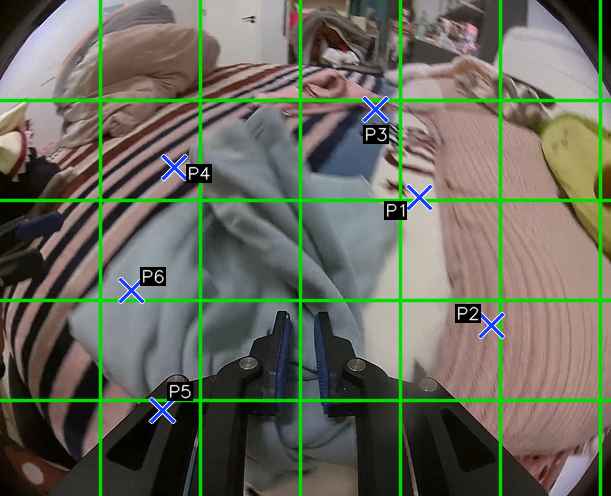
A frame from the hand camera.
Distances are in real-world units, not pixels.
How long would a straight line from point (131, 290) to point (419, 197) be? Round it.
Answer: about 32cm
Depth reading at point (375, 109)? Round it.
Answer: about 47cm
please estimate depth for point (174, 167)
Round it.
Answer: about 30cm
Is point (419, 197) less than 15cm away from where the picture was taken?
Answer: no
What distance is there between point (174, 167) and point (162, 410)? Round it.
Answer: about 34cm
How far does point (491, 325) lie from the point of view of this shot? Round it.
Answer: about 11cm
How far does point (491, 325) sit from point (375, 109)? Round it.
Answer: about 55cm
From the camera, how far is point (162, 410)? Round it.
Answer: about 5cm
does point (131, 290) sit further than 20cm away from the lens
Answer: no
